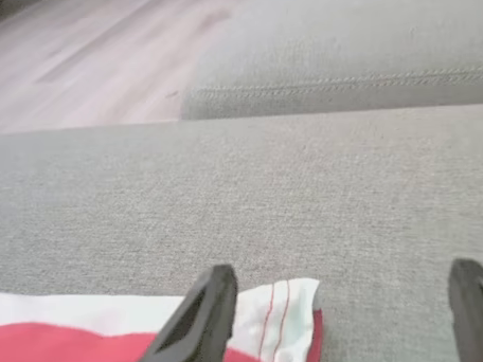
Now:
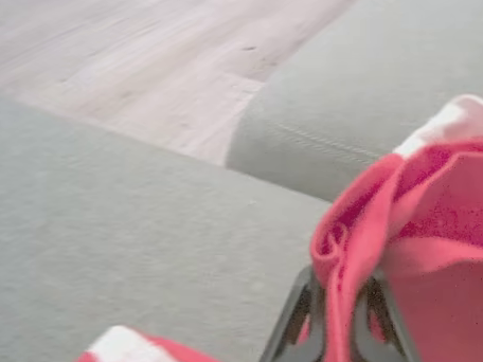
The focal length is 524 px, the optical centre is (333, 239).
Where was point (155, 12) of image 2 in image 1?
[74, 91]
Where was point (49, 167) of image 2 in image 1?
[26, 146]
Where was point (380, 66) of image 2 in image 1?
[287, 22]
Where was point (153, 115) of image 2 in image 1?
hidden
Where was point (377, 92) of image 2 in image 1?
[291, 39]
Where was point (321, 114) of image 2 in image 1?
[249, 69]
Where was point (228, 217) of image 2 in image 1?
[192, 127]
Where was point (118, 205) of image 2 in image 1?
[96, 147]
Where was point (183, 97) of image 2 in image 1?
hidden
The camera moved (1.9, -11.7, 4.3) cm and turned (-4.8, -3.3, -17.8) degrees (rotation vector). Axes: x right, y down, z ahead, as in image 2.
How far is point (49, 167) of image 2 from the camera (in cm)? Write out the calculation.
In image 1: (26, 146)
Lens distortion: small
Without the rotation = (26, 146) rotated by (4.8, 3.3, 17.8) degrees = (107, 19)
Shift in y = 19 - 167 = -148 px
Pixels from centre = 19 - 239 = -220 px
Depth = (focal length · move down - pixels from centre · move ahead) / shift = (524 · (-11.7) - (-220) · 4.3) / (-148) = (-6130.8 - (-946)) / (-148) = -5184.8 / (-148) = 35.0 cm
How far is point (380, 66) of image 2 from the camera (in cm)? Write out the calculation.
In image 1: (287, 22)
Lens distortion: small
Without the rotation = (287, 22) rotated by (4.8, 3.3, 17.8) degrees = (394, -30)
Shift in y = -30 - 66 = -96 px
Pixels from centre = -30 - 239 = -269 px
Depth = (focal length · move down - pixels from centre · move ahead) / shift = (524 · (-11.7) - (-269) · 4.3) / (-96) = (-6130.8 - (-1156.7)) / (-96) = -4974.1 / (-96) = 51.8 cm
